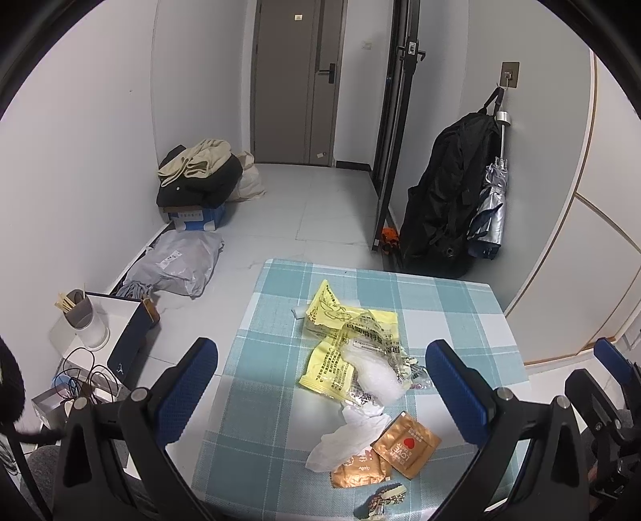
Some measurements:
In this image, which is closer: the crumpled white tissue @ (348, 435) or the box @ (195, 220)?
The crumpled white tissue.
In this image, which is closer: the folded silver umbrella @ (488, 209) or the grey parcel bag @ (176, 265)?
The folded silver umbrella.
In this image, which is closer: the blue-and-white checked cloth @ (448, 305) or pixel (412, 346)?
Pixel (412, 346).
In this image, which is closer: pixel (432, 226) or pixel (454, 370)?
Pixel (454, 370).
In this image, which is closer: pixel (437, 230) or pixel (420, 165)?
Pixel (437, 230).
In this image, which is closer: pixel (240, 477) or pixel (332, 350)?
Pixel (240, 477).
